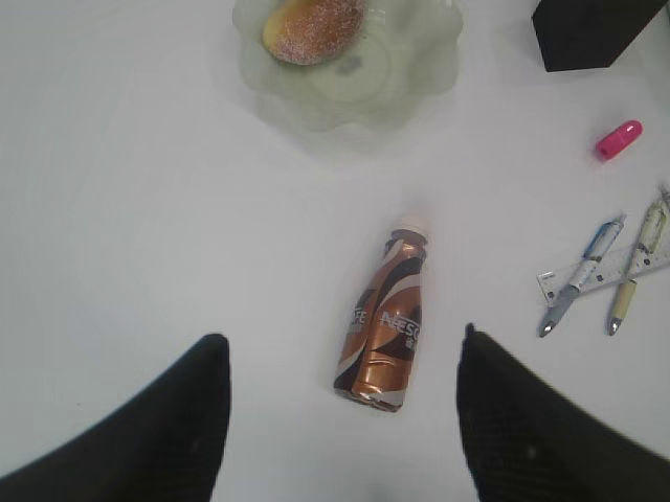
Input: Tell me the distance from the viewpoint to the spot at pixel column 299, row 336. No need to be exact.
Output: Approximately 18 inches.
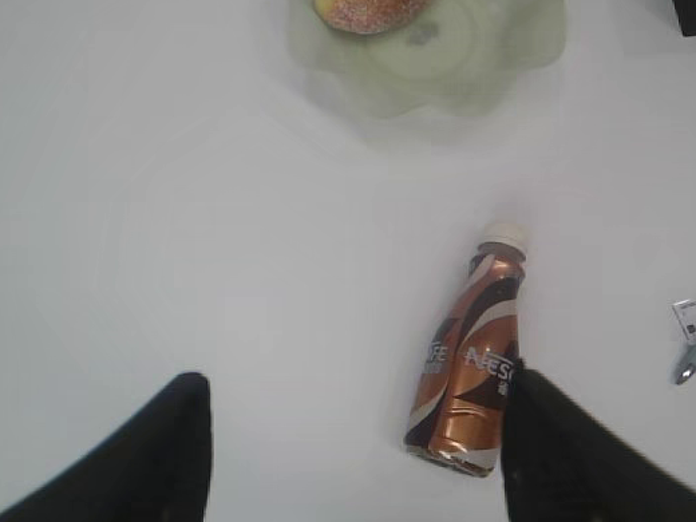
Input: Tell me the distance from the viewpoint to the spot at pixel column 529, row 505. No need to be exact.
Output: Approximately 4 inches.
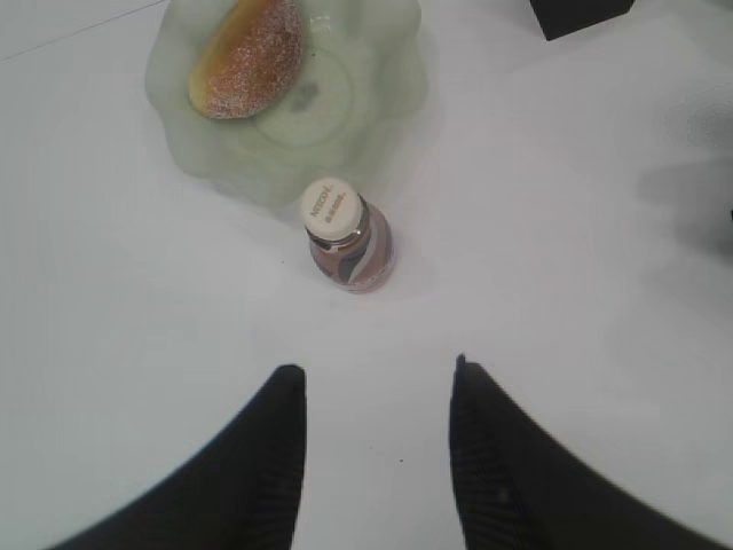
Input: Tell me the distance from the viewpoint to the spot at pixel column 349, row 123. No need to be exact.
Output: Approximately 19 inches.
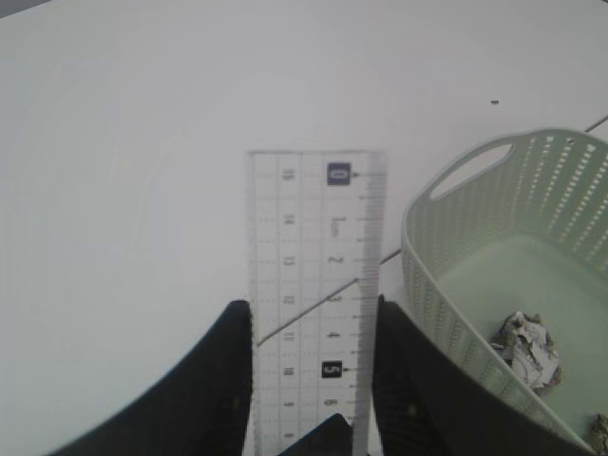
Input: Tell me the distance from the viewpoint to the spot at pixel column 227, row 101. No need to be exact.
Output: Approximately 19 inches.
